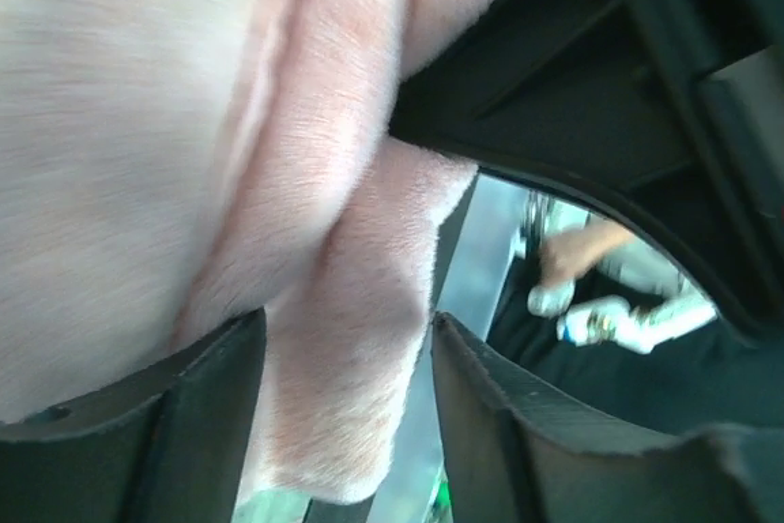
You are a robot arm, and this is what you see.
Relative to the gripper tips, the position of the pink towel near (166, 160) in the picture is higher.
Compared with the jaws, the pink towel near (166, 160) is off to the left.
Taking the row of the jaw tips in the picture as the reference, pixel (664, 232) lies above it.
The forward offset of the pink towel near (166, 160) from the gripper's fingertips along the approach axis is 1.3 centimetres.
